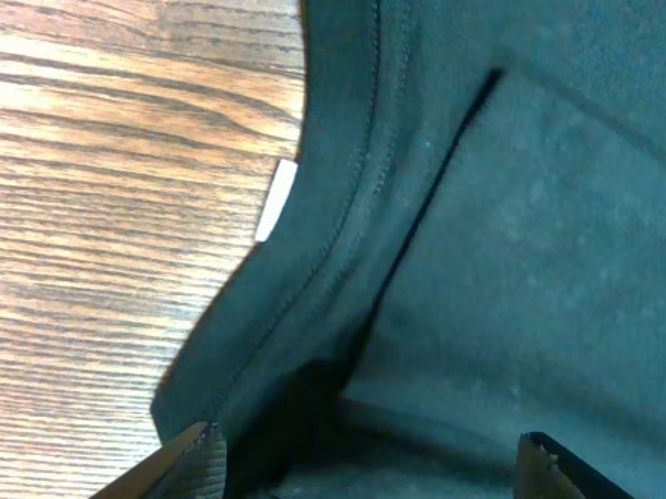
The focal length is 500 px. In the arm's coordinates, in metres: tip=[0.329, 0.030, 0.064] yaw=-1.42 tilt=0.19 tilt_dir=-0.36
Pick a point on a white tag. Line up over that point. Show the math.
White tag: pixel (283, 180)
Spot straight below the gripper: (351, 316)
Error right in the picture ≈ -0.021 m
Error up in the picture ≈ 0.044 m
Picture right, in the arm's axes = (cos(yaw), sin(yaw)) = (cos(-1.42), sin(-1.42)) = (0.150, -0.989)
Picture up, in the arm's axes = (-sin(yaw), cos(yaw)) = (0.989, 0.150)
Move = error right · picture right + error up · picture up = -0.021 · (0.150, -0.989) + 0.044 · (0.989, 0.150) = (0.040, 0.027) m
Goal = tip + move = (0.329, 0.030) + (0.040, 0.027) = (0.369, 0.057) m
Distance to move = √(0.040² + 0.027²) = 0.048 m
Lined up before the move (within 0.02 m)? 0.048 ≥ 0.02, so no
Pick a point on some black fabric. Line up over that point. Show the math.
Black fabric: pixel (552, 263)
Spot straight below the gripper: (351, 316)
Error right in the picture ≈ 0.066 m
Error up in the picture ≈ 0.016 m
Picture right, in the arm's axes = (cos(yaw), sin(yaw)) = (cos(-1.42), sin(-1.42)) = (0.150, -0.989)
Picture up, in the arm's axes = (-sin(yaw), cos(yaw)) = (0.989, 0.150)
Move = error right · picture right + error up · picture up = 0.066 · (0.150, -0.989) + 0.016 · (0.989, 0.150) = (0.026, -0.063) m
Goal = tip + move = (0.329, 0.030) + (0.026, -0.063) = (0.355, -0.033) m
Distance to move = √(0.026² + (-0.063)²) = 0.068 m
Lined up before the move (within 0.02 m)? 0.068 ≥ 0.02, so no
